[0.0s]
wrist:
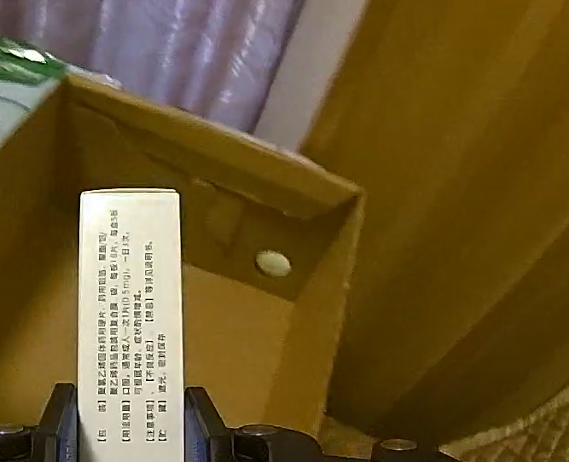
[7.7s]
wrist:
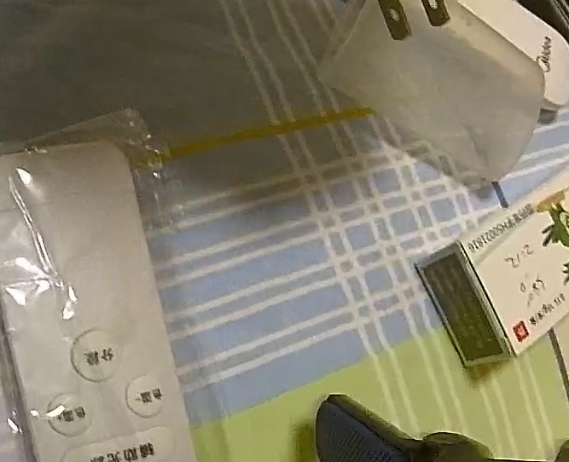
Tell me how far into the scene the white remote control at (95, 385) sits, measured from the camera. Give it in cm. ~13.1 cm
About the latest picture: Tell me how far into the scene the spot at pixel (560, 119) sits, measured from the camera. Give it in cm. ~23.9 cm
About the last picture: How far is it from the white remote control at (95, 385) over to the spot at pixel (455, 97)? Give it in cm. ~14.3 cm
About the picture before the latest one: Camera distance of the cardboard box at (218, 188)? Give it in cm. ~41.0 cm
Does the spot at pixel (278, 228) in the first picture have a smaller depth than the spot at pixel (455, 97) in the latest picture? no
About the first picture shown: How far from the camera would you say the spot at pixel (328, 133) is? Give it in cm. ~59.8 cm
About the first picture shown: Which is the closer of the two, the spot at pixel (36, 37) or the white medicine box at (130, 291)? the white medicine box at (130, 291)
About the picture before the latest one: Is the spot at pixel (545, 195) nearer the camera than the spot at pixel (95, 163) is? no
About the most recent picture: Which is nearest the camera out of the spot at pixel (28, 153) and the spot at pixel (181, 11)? the spot at pixel (28, 153)
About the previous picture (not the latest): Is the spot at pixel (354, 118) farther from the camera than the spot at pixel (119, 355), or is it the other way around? the spot at pixel (354, 118)
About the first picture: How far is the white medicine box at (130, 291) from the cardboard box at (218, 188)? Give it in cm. ~28.1 cm
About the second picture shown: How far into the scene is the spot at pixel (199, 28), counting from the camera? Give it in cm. ~19.1 cm
